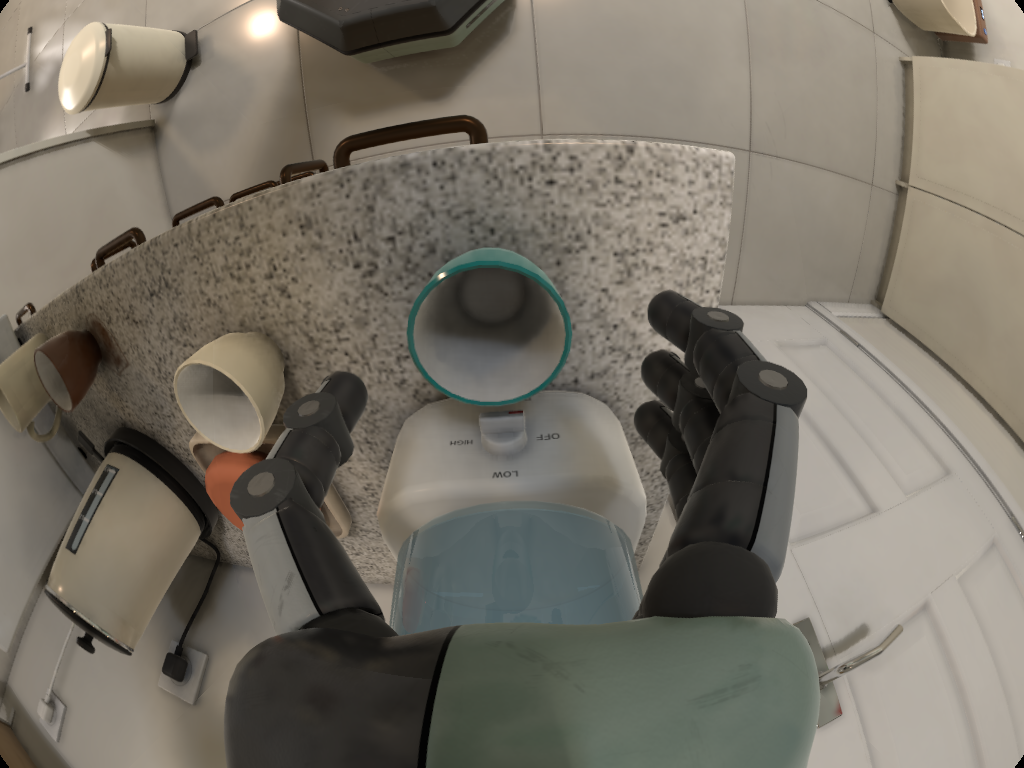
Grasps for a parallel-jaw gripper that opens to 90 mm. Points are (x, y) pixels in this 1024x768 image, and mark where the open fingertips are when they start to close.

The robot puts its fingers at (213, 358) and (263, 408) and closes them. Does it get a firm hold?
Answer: No

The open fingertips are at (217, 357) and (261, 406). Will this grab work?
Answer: No

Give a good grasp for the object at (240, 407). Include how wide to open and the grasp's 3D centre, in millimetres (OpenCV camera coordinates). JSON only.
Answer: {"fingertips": [[194, 335], [286, 426]], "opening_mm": 90, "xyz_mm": [-180, -1, 207]}

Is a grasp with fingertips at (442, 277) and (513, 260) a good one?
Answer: No

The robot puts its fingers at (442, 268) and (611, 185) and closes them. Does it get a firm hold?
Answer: No

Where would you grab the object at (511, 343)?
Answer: [[413, 289], [569, 297]]

